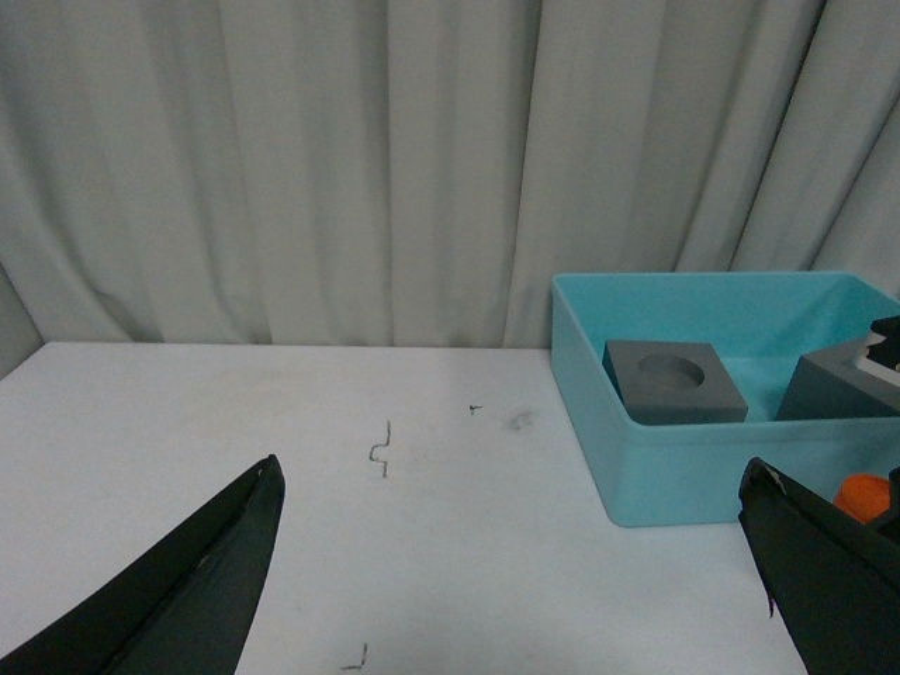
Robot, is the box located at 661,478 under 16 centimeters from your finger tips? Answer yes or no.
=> No.
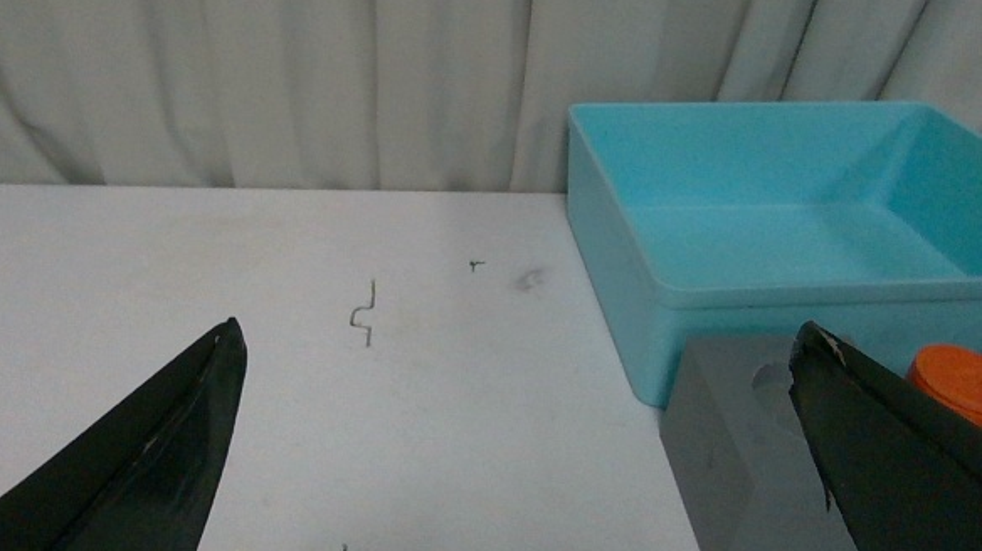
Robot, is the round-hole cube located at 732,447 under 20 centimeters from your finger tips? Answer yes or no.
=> No.
